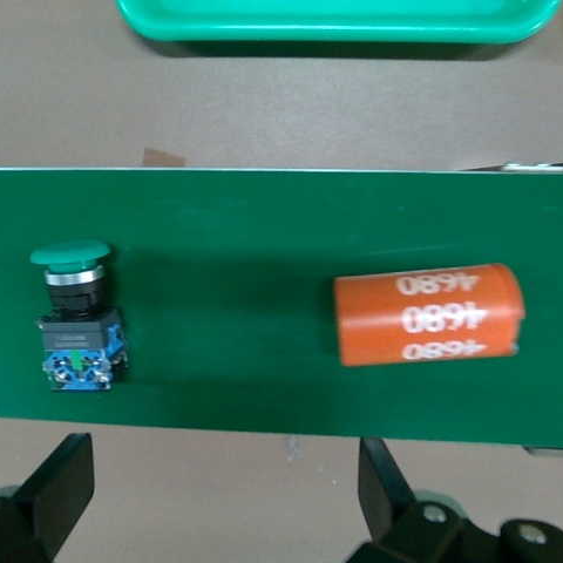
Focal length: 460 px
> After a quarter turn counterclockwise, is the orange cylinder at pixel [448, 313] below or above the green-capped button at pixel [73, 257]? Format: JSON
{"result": "above"}
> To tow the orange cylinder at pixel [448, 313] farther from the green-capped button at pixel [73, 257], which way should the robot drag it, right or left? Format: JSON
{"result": "right"}
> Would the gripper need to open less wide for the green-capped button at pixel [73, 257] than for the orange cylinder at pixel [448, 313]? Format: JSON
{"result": "yes"}
